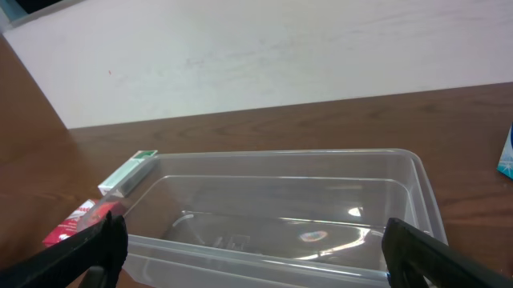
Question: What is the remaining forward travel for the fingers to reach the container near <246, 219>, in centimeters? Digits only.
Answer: 20

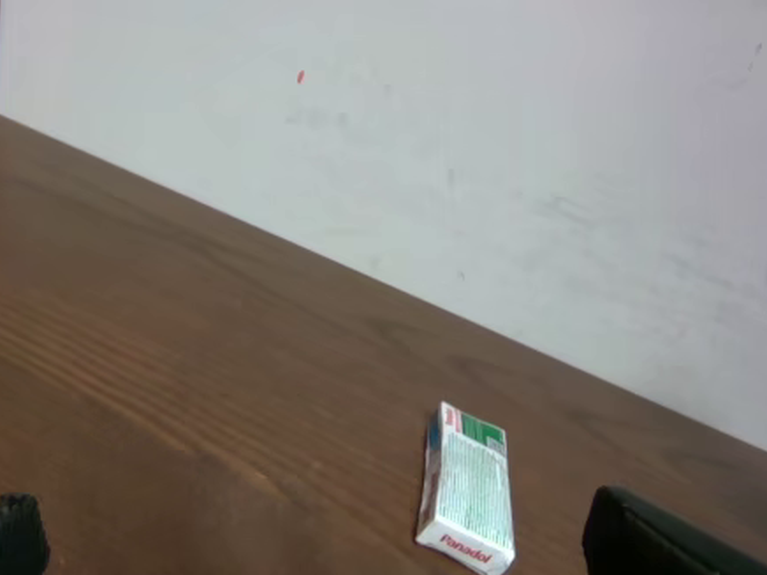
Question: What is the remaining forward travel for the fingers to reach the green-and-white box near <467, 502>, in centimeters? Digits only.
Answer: 18

